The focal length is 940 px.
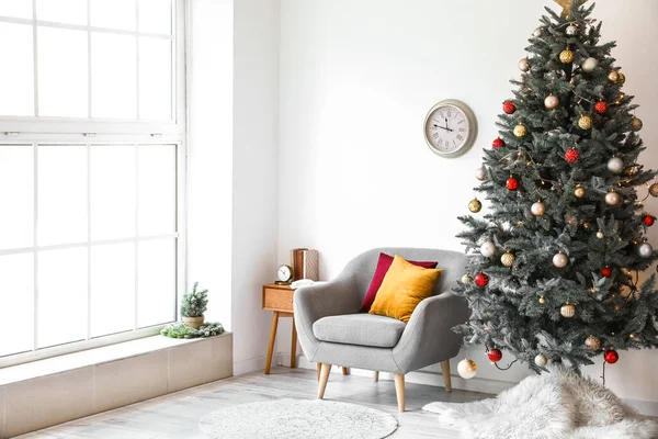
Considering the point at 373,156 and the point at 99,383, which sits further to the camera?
the point at 373,156

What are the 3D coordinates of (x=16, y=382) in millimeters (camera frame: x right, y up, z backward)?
(-1515, -791, -4551)

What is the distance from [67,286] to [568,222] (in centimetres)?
272

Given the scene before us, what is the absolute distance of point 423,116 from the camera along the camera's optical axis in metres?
5.74

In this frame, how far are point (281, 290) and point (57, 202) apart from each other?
1.51 m

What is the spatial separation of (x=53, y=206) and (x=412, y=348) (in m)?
2.09

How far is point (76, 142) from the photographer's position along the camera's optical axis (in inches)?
207

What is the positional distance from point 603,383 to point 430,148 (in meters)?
1.72

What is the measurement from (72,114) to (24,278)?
3.16ft

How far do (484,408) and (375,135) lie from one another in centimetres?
188

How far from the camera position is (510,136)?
4.71 metres

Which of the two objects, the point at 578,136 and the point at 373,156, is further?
the point at 373,156

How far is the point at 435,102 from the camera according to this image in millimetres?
5684

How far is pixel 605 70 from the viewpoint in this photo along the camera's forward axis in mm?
4574

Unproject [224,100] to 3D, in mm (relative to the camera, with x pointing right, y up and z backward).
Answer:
(-661, 751, -5910)

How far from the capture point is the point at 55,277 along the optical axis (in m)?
5.13

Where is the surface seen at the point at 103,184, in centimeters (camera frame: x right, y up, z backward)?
(-131, 20, -544)

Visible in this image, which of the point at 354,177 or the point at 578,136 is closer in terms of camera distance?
the point at 578,136

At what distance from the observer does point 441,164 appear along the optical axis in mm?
5672

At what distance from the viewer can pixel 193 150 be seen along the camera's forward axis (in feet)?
19.8

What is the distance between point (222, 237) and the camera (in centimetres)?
594
